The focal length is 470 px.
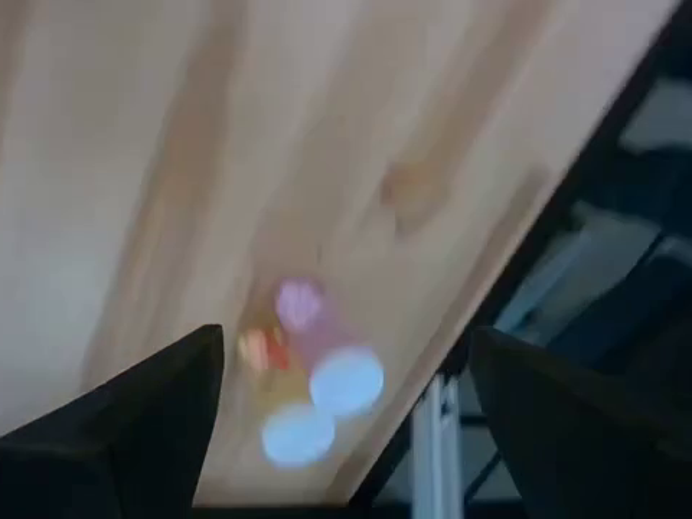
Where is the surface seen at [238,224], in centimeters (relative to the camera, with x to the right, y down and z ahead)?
(-4.2, -1.4, 18.0)

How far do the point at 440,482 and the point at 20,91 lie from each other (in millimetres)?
263

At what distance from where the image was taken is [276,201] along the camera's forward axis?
0.596ft

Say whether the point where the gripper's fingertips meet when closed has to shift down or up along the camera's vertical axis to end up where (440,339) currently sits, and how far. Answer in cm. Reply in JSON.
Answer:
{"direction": "down", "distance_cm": 2.4}

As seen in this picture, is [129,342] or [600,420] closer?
[600,420]

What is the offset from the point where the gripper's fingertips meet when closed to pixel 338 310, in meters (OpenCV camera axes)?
(-0.005, 0.004, 0.112)

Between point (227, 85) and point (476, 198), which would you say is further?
point (476, 198)

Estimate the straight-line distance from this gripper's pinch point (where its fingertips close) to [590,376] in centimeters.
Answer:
4.9

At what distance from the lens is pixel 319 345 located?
17.1cm

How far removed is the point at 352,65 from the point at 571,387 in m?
0.133

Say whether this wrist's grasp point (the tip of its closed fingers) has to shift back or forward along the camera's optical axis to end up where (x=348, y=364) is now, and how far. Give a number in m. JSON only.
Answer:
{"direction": "forward", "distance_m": 0.049}

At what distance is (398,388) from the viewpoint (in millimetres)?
269

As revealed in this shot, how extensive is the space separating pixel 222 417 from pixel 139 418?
0.175m

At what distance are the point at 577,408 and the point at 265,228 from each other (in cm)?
13.5

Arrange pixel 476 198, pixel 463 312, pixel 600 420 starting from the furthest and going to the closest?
pixel 463 312
pixel 476 198
pixel 600 420

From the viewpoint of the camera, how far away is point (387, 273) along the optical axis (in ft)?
0.732

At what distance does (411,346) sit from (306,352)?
9.9 centimetres

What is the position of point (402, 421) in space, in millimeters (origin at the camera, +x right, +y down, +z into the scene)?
(34, 98, 285)

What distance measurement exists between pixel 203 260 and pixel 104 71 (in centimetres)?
7.5

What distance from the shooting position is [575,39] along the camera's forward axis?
20.4 cm

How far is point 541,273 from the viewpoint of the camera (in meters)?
0.267

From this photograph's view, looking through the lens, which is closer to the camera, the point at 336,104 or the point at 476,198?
the point at 336,104

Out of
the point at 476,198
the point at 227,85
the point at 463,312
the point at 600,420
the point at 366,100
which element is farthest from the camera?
the point at 463,312

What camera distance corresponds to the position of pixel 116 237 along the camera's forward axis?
0.532ft

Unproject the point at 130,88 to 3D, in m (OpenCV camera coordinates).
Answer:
(-0.068, -0.054, 0.142)

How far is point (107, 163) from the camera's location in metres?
0.149

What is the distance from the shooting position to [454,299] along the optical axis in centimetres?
25.2
